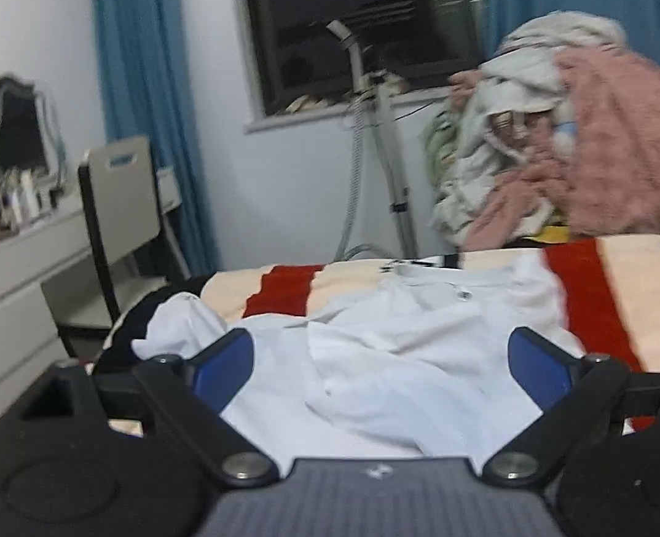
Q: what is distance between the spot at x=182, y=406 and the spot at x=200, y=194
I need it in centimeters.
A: 203.3 centimeters
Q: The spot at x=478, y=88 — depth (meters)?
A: 1.180 meters
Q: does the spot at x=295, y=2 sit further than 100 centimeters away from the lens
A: Yes
